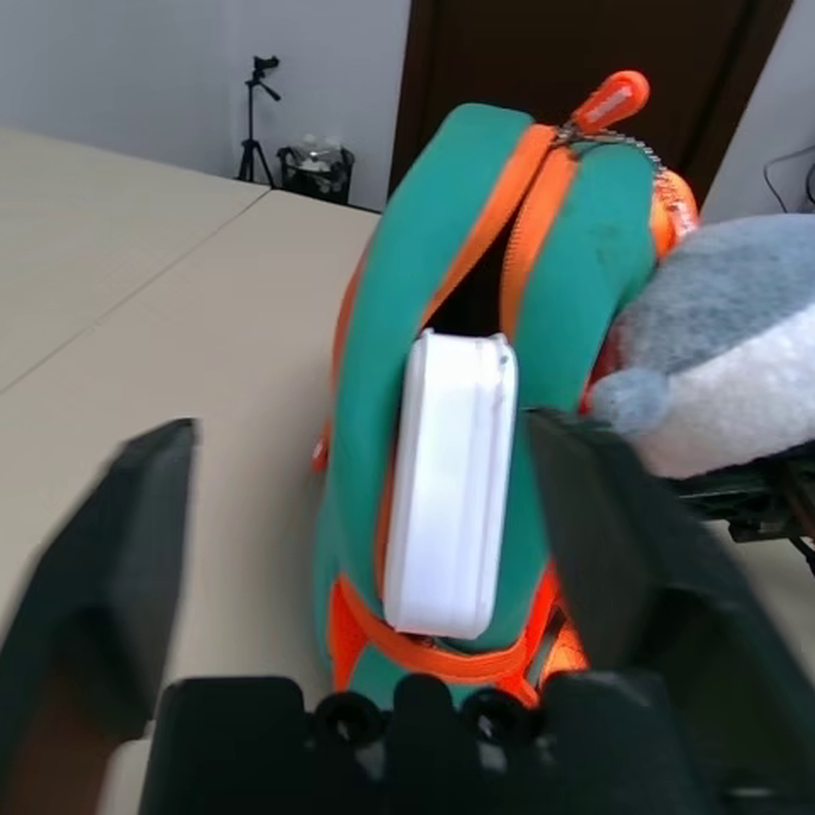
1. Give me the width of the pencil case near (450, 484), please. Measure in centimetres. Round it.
About 3 cm
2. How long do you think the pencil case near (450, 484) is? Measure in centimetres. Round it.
About 9 cm
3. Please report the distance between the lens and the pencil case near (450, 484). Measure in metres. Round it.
About 0.18 m
